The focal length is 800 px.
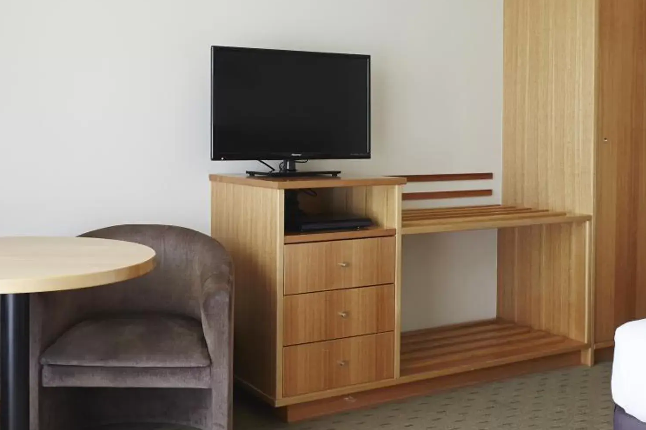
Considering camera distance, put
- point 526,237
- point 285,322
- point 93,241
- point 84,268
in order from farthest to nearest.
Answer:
point 526,237 > point 285,322 > point 93,241 > point 84,268

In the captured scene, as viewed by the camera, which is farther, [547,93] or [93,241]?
[547,93]

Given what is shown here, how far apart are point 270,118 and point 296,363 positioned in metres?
1.03

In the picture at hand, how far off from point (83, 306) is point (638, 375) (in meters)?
1.83

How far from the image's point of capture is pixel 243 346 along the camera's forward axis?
11.2ft

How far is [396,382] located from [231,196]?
1.05 meters

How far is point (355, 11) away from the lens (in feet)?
13.1

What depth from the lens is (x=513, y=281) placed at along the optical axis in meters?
4.60

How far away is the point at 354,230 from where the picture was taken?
3370 mm

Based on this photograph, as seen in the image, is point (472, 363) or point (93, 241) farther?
point (472, 363)

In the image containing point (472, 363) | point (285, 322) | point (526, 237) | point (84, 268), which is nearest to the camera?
point (84, 268)

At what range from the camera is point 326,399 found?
11.2 feet

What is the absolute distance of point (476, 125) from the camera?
14.8 ft

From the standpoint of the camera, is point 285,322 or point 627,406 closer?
point 627,406

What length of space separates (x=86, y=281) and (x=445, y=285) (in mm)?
2733

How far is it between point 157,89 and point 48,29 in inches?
20.9

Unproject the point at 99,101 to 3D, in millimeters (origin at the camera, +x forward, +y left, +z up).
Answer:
(3268, 934, 475)

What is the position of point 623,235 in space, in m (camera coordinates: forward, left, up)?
(4.32, -1.52, -0.09)

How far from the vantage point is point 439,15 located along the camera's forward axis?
4300 millimetres

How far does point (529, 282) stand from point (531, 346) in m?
0.50

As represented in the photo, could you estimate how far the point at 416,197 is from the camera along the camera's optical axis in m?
4.29

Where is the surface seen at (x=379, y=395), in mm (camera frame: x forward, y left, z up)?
(3581, -231, -770)

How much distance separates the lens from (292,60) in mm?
3488
